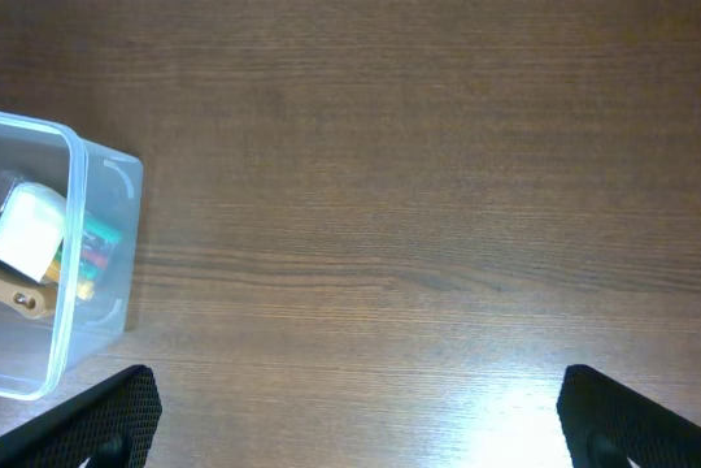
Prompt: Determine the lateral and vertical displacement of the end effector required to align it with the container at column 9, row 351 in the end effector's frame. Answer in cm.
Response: left 31.5 / down 18.6

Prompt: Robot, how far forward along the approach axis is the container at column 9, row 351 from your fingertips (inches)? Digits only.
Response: 9.0

